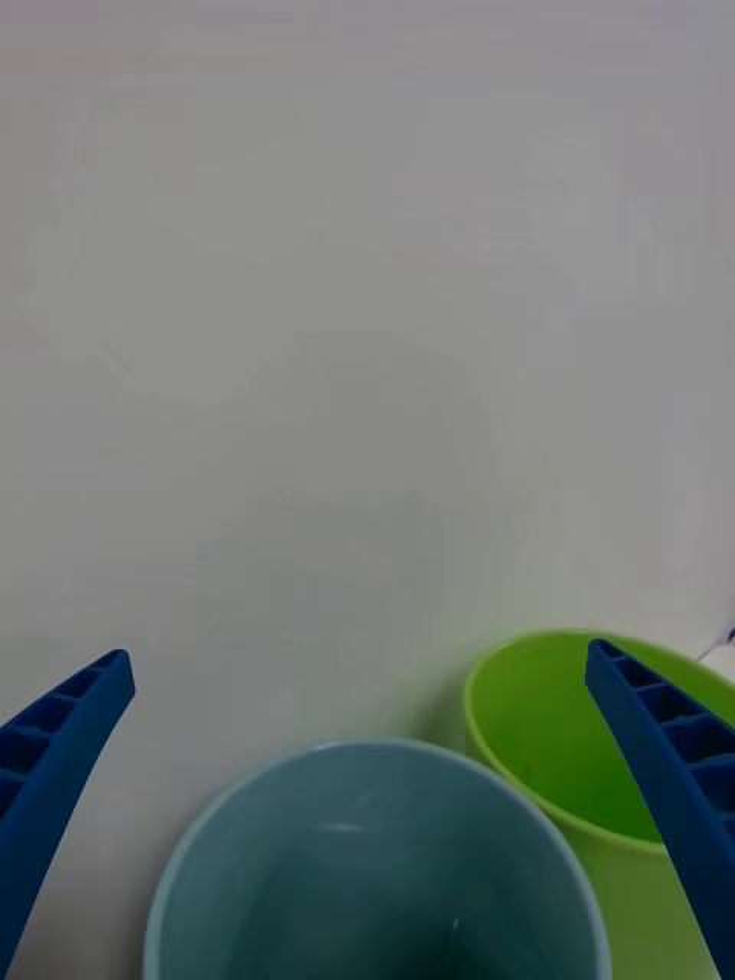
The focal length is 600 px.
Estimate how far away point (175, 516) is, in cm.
23.3
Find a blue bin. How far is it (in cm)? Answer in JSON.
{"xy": [377, 867], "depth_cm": 30.7}
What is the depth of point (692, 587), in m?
0.633
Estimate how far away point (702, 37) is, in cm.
36.3
